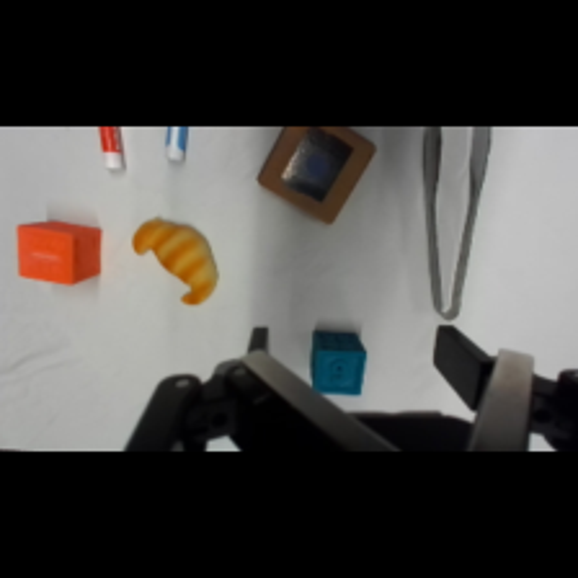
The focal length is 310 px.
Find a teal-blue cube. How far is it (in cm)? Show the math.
Position in the image: (339, 359)
Edges: (339, 334), (339, 393)
Size in pixels = 393 - 334 = 59 px
Physical size ≈ 6.9 cm
Distance from the camera = focal length * physical size / size in pixels = 310 * 6.9 / 59 = 36.3 cm
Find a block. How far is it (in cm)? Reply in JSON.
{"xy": [52, 251], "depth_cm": 31.7}
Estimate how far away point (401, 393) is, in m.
0.426
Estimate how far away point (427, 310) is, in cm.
39.3
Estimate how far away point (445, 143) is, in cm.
34.0
